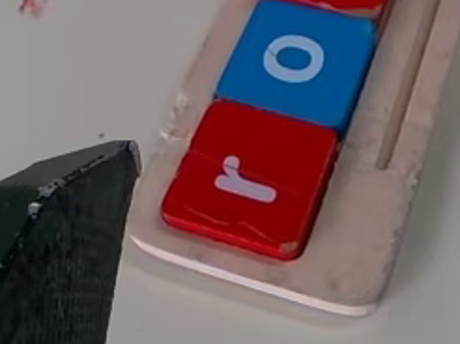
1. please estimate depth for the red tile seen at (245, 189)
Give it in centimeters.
15.9 centimeters.
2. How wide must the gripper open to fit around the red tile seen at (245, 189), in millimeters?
31 millimeters.
